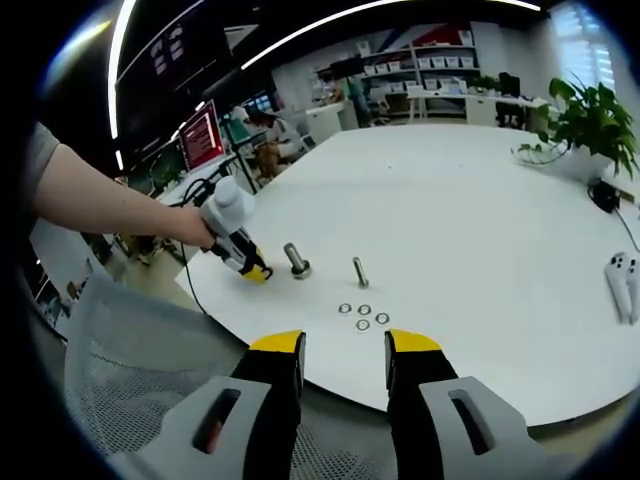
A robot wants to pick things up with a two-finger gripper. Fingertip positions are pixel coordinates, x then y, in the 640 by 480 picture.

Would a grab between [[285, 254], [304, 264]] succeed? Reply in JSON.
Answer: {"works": true}

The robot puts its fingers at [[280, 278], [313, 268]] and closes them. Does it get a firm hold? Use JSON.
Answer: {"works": false, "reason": "misses"}

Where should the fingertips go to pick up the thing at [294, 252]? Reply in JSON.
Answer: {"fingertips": [[280, 264], [311, 254]]}

